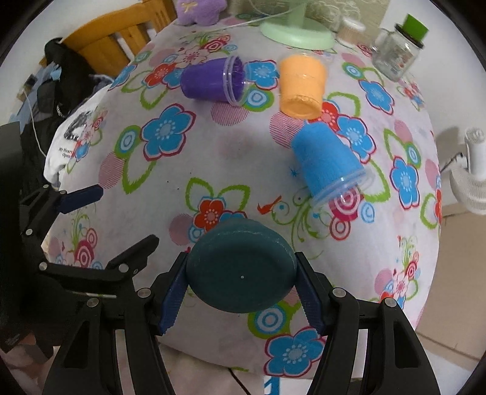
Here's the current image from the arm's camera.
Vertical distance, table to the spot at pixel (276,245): 11.1 cm
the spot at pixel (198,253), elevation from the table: 11.2 cm
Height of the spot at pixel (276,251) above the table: 11.2 cm
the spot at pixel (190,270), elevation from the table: 11.0 cm
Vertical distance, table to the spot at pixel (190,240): 0.0 cm
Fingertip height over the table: 7.7 cm
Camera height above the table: 21.0 cm
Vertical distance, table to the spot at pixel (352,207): 0.0 cm
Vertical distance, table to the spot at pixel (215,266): 11.4 cm
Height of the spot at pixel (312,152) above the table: 4.9 cm
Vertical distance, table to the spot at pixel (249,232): 11.1 cm
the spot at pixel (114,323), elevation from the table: 14.7 cm
